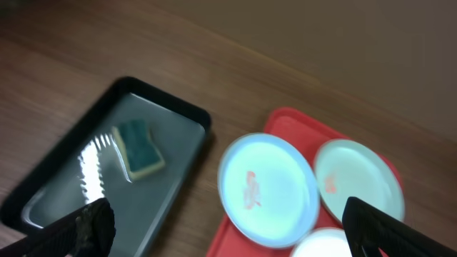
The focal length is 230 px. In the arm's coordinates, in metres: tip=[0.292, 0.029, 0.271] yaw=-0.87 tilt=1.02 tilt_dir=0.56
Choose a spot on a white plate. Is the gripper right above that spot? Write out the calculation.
White plate: pixel (268, 192)
Spot straight below the gripper: (183, 252)
Offset right in the picture: about 0.131 m
Offset up in the picture: about 0.093 m
Picture right, in the arm's axes = (cos(yaw), sin(yaw)) = (cos(-0.87), sin(-0.87)) = (0.645, -0.764)
Picture up, in the arm's axes = (-sin(yaw), cos(yaw)) = (0.764, 0.645)
Move = offset right * picture right + offset up * picture up = 0.131 * (0.645, -0.764) + 0.093 * (0.764, 0.645) = (0.156, -0.040) m
Goal = tip + move = (0.292, 0.029) + (0.156, -0.040) = (0.448, -0.011) m
Length of the move = sqrt(0.156^2 + (-0.040)^2) = 0.161 m
Lined up (within 0.02 m)? 0.161 >= 0.02, so no
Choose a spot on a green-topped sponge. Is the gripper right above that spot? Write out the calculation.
Green-topped sponge: pixel (143, 160)
Spot straight below the gripper: (183, 252)
Offset right in the picture: about -0.075 m
Offset up in the picture: about 0.122 m
Picture right, in the arm's axes = (cos(yaw), sin(yaw)) = (cos(-0.87), sin(-0.87)) = (0.645, -0.764)
Picture up, in the arm's axes = (-sin(yaw), cos(yaw)) = (0.764, 0.645)
Move = offset right * picture right + offset up * picture up = -0.075 * (0.645, -0.764) + 0.122 * (0.764, 0.645) = (0.045, 0.136) m
Goal = tip + move = (0.292, 0.029) + (0.045, 0.136) = (0.337, 0.165) m
Length of the move = sqrt(0.045^2 + 0.136^2) = 0.143 m
Lined up (within 0.02 m)? 0.143 >= 0.02, so no
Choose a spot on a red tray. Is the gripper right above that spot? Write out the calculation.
Red tray: pixel (289, 125)
Spot straight below the gripper: (183, 252)
Offset right in the picture: about 0.194 m
Offset up in the picture: about 0.243 m
Picture right, in the arm's axes = (cos(yaw), sin(yaw)) = (cos(-0.87), sin(-0.87)) = (0.645, -0.764)
Picture up, in the arm's axes = (-sin(yaw), cos(yaw)) = (0.764, 0.645)
Move = offset right * picture right + offset up * picture up = 0.194 * (0.645, -0.764) + 0.243 * (0.764, 0.645) = (0.311, 0.009) m
Goal = tip + move = (0.292, 0.029) + (0.311, 0.009) = (0.603, 0.038) m
Length of the move = sqrt(0.311^2 + 0.009^2) = 0.311 m
Lined up (within 0.02 m)? 0.311 >= 0.02, so no
